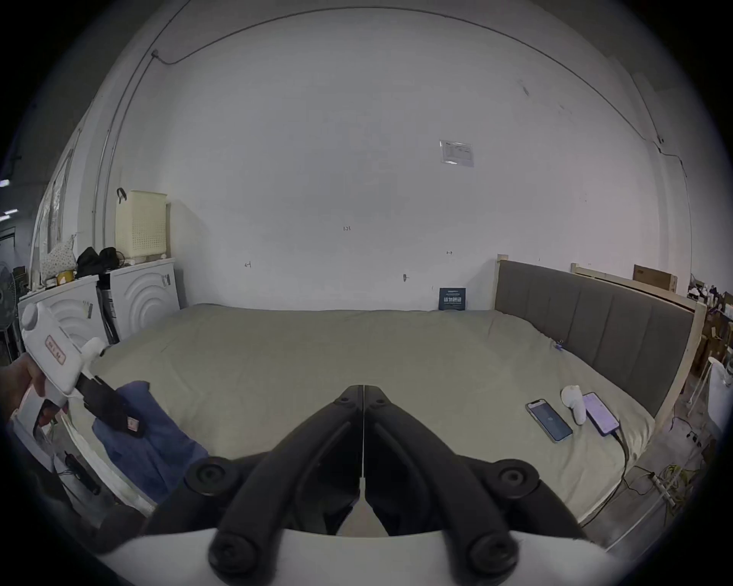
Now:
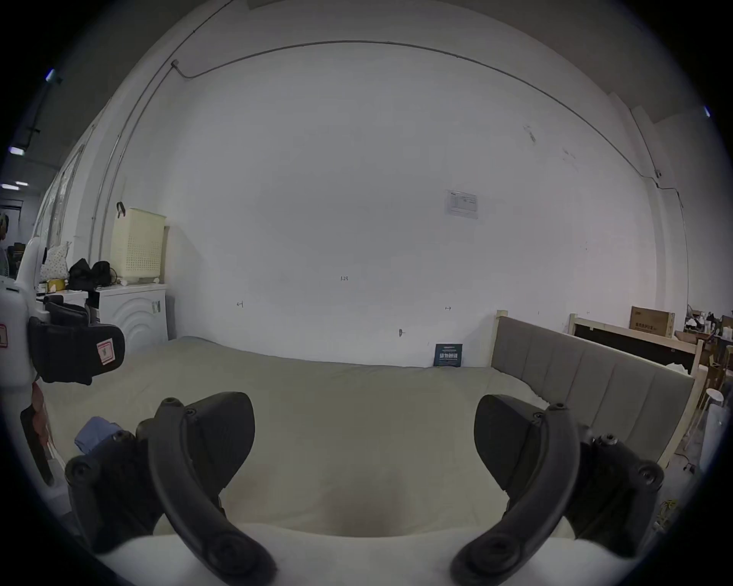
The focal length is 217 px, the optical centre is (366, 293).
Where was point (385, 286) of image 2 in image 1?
[387, 234]
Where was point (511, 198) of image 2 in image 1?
[506, 148]
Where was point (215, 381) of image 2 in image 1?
[229, 335]
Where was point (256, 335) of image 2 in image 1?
[265, 292]
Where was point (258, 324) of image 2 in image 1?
[266, 282]
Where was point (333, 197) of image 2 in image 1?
[330, 154]
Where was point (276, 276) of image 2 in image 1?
[280, 233]
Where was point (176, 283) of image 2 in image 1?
[183, 256]
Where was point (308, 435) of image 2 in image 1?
[321, 368]
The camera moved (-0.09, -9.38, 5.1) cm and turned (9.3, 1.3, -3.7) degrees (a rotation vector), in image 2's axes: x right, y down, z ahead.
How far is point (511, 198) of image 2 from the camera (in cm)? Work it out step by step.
Same point in image 1: (506, 148)
Lens distortion: too large to triangulate
Depth by eye ≈ 117.5 cm
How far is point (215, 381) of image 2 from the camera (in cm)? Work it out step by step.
Same point in image 1: (229, 335)
Lens distortion: too large to triangulate
Depth by eye ≈ 70.6 cm
